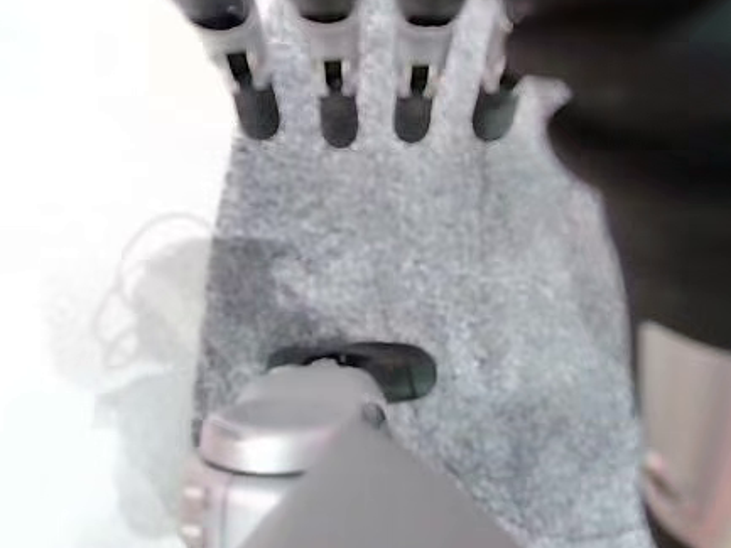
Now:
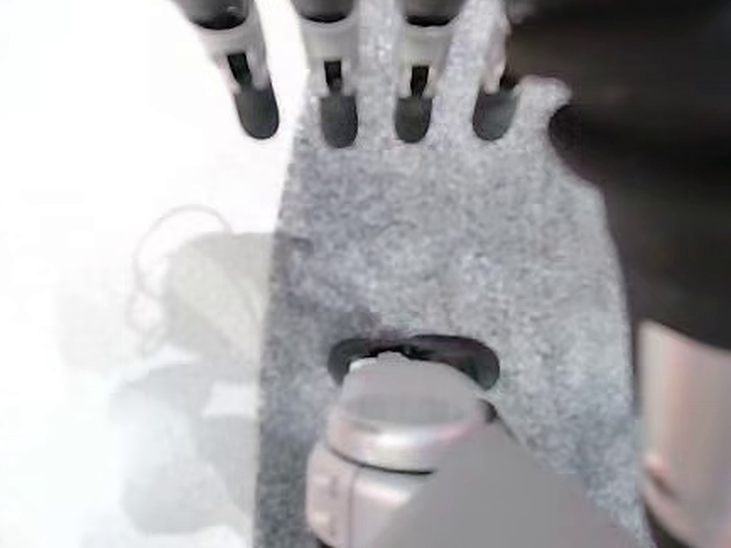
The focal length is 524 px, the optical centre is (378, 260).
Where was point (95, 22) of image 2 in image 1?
[25, 28]
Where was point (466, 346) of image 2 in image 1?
[404, 352]
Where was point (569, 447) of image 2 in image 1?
[506, 450]
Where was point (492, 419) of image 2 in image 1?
[378, 421]
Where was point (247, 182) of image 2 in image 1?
[183, 190]
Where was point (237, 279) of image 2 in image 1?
[172, 287]
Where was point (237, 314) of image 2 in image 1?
[172, 323]
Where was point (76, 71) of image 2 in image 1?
[5, 77]
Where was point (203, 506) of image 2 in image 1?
[136, 519]
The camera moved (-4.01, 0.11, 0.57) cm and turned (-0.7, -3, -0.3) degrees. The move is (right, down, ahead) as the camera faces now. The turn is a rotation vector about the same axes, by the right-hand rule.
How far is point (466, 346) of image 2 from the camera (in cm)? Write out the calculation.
Same point in image 1: (404, 352)
Lens distortion: small
Without the rotation = (404, 352) rotated by (0.7, 3, 0.3) degrees = (431, 346)
Disparity in x = 431 - 466 = -35 px
Pixels from centre = 431 - 378 = 53 px
Depth = (focal length * move right - pixels from centre * move ahead) / disparity = (524 * (-4.01) - 53 * 0.57) / (-35) = (-2101.24 - 30.21) / (-35) = -2131.45 / (-35) = 60.9 cm
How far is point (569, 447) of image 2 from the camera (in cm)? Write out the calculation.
Same point in image 1: (506, 450)
Lens distortion: small
Without the rotation = (506, 450) rotated by (0.7, 3, 0.3) degrees = (534, 446)
Disparity in x = 534 - 569 = -35 px
Pixels from centre = 534 - 378 = 156 px
Depth = (focal length * move right - pixels from centre * move ahead) / disparity = (524 * (-4.01) - 156 * 0.57) / (-35) = (-2101.24 - 88.92) / (-35) = -2190.16 / (-35) = 62.6 cm
